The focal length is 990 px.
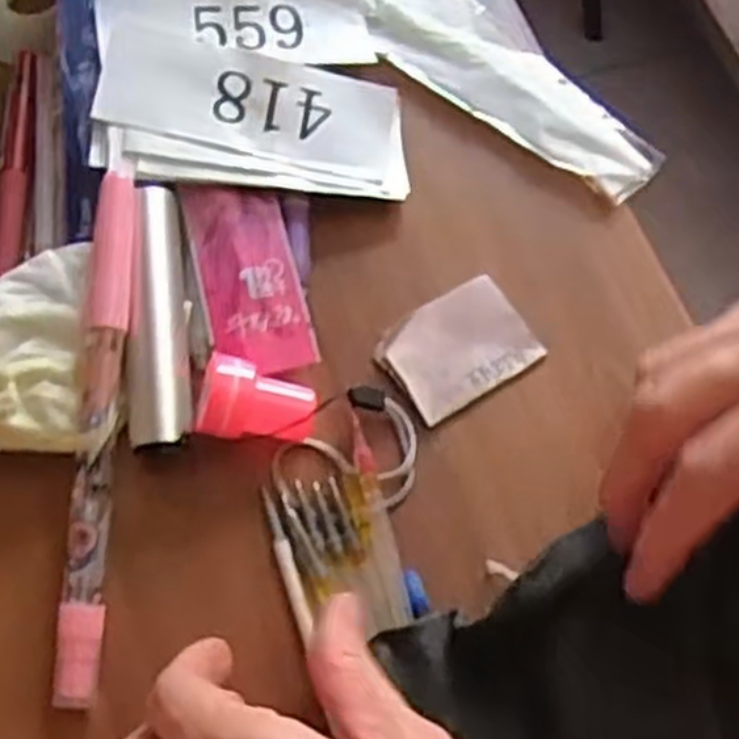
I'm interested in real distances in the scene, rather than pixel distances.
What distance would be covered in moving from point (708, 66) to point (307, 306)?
51.04 inches

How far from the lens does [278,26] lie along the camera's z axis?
15.35 inches

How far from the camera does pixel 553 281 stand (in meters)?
0.36

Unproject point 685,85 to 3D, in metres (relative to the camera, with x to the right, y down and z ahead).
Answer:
(0.452, -0.407, 1.460)

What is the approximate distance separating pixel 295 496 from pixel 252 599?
0.04m

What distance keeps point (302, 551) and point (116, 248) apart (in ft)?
0.39

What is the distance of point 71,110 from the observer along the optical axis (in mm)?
360

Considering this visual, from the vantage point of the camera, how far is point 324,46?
39.0 cm

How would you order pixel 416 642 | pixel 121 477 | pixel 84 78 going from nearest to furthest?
pixel 416 642 → pixel 121 477 → pixel 84 78

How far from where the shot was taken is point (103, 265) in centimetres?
33.2

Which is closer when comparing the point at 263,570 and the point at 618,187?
the point at 263,570

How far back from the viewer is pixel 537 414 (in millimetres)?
343

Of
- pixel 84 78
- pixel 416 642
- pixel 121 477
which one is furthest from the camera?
pixel 84 78

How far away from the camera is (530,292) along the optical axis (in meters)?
0.36

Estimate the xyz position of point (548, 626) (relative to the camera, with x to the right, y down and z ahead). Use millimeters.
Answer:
(52, 75, 296)

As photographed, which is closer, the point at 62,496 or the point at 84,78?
the point at 62,496

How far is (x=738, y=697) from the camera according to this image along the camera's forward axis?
0.29m

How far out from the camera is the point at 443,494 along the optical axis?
32.8cm

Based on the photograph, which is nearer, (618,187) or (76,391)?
(76,391)

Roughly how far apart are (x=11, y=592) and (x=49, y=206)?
0.14 metres

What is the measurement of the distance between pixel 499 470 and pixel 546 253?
0.09 m

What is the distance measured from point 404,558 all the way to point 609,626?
0.06m

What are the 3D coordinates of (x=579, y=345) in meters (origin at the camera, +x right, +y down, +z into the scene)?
(0.073, -0.008, 0.354)
